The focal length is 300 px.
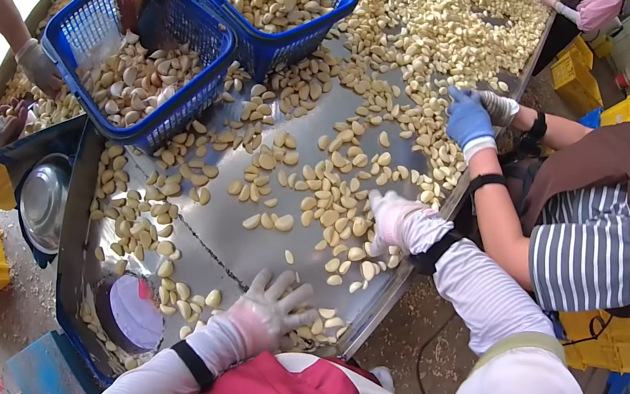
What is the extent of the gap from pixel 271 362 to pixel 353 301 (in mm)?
231

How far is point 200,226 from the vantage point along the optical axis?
479mm

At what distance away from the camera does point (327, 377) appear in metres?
0.222

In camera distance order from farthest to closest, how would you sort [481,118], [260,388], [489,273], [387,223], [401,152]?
[401,152] > [481,118] > [387,223] > [489,273] > [260,388]

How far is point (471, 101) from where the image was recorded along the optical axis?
0.497 metres

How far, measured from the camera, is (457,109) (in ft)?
1.649

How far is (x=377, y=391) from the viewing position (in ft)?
0.958

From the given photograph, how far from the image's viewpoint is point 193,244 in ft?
1.543

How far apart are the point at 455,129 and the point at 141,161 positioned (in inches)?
22.79

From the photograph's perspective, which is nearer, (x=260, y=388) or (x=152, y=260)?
(x=260, y=388)

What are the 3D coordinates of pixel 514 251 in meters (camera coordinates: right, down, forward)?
(0.293, 0.083, 0.366)

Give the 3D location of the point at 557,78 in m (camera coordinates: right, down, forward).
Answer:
(2.386, -1.176, 2.067)

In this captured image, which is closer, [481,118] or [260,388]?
[260,388]

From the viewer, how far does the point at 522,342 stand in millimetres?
239

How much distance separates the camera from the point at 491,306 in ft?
0.951

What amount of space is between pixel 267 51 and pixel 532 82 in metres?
2.709

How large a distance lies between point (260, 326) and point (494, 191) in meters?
0.410

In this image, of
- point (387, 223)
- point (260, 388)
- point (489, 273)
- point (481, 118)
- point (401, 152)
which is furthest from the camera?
point (401, 152)

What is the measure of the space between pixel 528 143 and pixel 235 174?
2.029ft

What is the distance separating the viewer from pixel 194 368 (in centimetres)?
31.0

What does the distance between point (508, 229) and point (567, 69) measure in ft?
9.734

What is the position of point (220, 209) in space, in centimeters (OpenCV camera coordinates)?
(-16.1, 2.2, 49.0)
